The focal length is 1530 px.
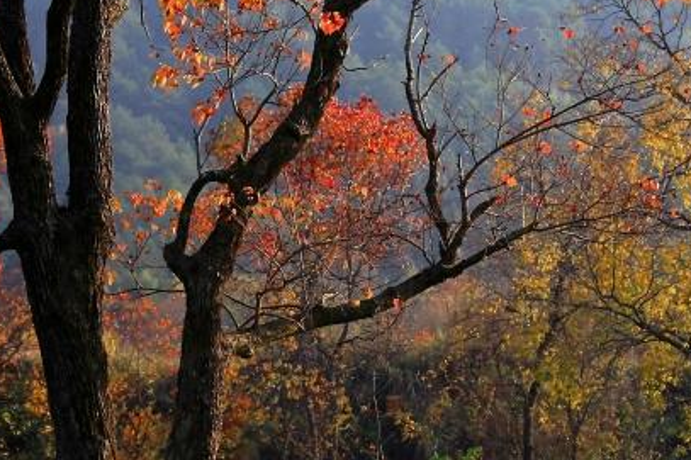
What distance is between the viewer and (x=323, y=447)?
3773 cm

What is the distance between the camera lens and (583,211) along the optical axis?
14.6 metres

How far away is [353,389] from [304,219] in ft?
30.0

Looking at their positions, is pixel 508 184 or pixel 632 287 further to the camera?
pixel 632 287

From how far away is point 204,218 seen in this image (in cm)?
3505

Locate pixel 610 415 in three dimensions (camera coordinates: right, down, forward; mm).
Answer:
(6892, 4828, 39396)

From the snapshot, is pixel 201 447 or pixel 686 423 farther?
pixel 686 423

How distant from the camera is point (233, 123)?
14.4m

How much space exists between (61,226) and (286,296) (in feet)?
65.2

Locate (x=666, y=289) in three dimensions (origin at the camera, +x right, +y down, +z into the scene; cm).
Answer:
(733, 136, 3450)

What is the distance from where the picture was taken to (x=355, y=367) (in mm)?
39512

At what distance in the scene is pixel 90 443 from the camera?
418 inches

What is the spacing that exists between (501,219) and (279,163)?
102 inches

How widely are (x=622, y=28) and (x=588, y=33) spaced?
506cm

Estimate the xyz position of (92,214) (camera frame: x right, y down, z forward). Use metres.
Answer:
(-1.75, -0.10, 10.93)

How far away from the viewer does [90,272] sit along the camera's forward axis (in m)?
10.8

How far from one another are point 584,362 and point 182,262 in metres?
26.9

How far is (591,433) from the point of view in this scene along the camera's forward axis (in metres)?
39.6

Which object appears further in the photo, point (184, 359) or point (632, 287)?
point (632, 287)

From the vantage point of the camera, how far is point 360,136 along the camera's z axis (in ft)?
114

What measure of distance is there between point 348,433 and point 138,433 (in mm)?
5469
